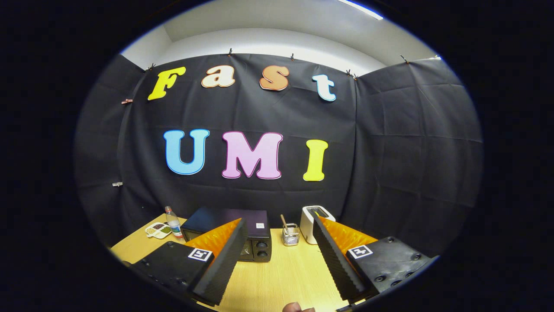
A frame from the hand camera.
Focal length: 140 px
The distance between the lens and the black toaster oven at (253,226) is 50.4 cm.
Going straight from the point at (185,197) to the point at (253,255) covers 65.5 cm.
The distance from the camera to the white pop-up toaster at (309,226) comes out to 60.9 cm.
Along the camera's viewing axis, the plastic bottle at (174,222) is 46.4 cm out.
The point at (196,94) lies at roughly 82.4 cm from the camera.
Looking at the point at (253,255) and the point at (275,191), the one further back is the point at (275,191).
The vector from the white pop-up toaster at (309,226) to the plastic bottle at (174,222) has a length of 65.3 cm.
